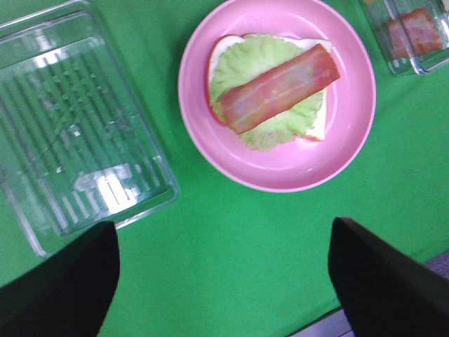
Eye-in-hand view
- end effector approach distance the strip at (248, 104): 24.1 cm
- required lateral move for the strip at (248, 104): right
